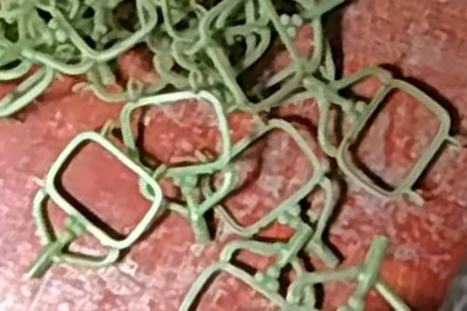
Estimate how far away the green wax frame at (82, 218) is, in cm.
23.6
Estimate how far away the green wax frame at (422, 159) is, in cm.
24.1
